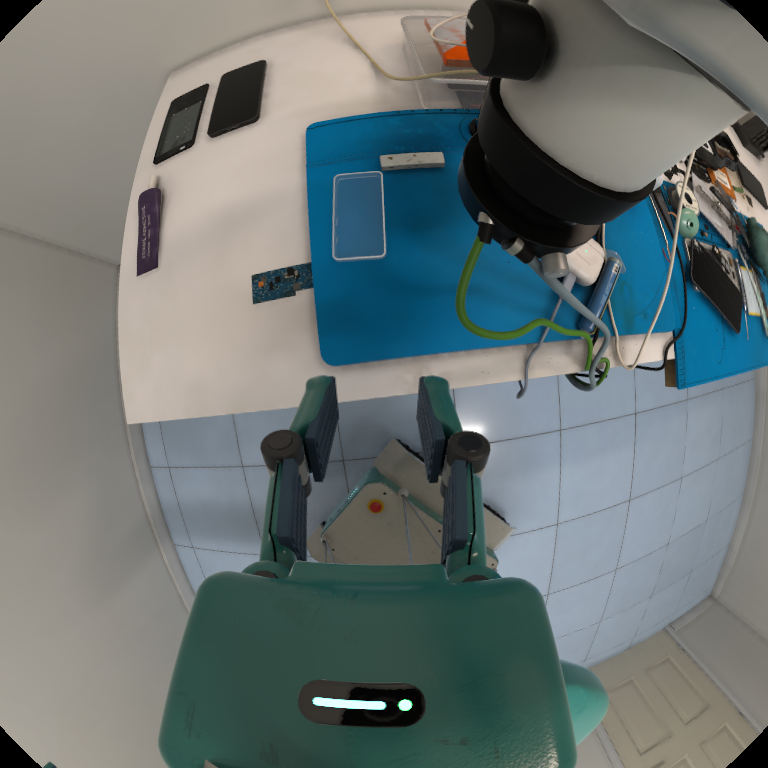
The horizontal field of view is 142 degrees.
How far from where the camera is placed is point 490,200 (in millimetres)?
125

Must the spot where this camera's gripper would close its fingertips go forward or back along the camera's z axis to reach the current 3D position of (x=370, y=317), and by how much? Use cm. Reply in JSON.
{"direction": "forward", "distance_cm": 13.4}

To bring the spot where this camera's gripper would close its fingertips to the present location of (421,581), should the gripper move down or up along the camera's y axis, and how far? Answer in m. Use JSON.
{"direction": "down", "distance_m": 0.025}

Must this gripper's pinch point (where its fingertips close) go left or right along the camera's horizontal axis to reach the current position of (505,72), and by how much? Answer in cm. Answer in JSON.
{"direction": "right", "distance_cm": 3.6}

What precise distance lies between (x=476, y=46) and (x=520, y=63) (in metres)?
0.02

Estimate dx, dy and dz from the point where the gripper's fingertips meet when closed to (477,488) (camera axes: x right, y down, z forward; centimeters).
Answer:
(3.3, 2.0, -4.3)

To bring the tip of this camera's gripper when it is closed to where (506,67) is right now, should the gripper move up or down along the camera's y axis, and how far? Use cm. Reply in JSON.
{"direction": "up", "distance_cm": 9.8}

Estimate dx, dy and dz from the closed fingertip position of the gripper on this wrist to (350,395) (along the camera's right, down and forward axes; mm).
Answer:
(-28, -3, 148)

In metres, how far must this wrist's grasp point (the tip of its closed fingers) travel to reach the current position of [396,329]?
0.15

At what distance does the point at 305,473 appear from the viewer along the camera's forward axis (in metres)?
0.11

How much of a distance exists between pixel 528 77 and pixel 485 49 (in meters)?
0.01

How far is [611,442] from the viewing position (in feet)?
3.31

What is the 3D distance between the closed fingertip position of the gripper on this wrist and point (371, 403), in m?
0.91

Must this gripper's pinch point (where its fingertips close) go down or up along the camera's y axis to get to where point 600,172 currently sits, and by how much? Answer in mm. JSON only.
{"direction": "up", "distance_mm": 84}

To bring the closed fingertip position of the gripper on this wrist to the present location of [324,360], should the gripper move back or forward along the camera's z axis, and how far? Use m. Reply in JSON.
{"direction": "forward", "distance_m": 0.138}

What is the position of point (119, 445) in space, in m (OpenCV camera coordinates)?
(-1.101, 0.256, 0.941)

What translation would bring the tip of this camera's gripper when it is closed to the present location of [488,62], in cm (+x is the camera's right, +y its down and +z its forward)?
(3.1, -10.0, -8.9)

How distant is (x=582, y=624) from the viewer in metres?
1.06

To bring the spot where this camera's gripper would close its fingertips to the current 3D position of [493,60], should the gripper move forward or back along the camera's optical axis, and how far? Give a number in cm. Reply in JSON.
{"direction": "back", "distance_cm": 9.1}

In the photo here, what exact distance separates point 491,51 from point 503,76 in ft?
0.04
